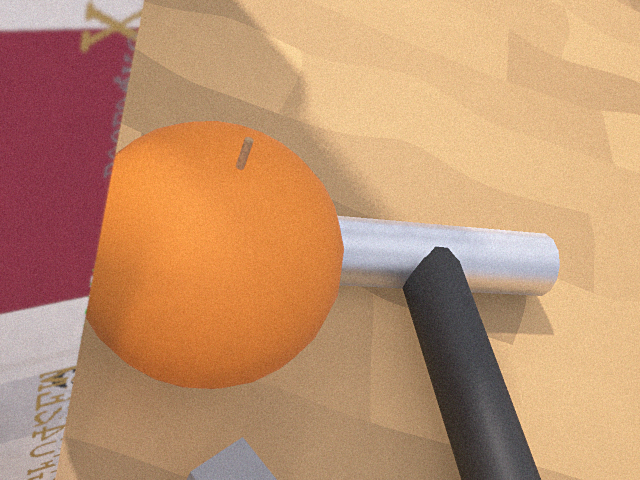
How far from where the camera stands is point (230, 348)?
21.7 centimetres

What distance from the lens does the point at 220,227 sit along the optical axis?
21.0 centimetres

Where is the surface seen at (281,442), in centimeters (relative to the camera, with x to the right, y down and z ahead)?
(-1.3, 6.6, 25.7)

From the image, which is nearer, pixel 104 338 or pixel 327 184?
pixel 104 338

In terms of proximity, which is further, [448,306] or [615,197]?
[615,197]

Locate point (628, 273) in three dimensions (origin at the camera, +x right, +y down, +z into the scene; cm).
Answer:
(14.6, 1.6, 37.4)

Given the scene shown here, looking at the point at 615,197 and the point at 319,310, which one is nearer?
the point at 319,310

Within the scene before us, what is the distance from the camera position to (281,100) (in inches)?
14.81

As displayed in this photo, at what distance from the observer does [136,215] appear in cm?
21.1

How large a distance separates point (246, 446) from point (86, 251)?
109 millimetres

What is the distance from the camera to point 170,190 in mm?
212

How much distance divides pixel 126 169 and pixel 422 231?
0.419 ft

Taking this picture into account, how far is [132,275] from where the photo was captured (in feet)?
0.69

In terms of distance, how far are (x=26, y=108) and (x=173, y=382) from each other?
135mm

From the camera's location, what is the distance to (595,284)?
361 mm

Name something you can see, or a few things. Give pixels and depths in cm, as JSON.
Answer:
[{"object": "hammer", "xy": [456, 322], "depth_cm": 28.3}]

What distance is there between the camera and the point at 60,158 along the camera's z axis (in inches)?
4.73

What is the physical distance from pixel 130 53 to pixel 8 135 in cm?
2.1
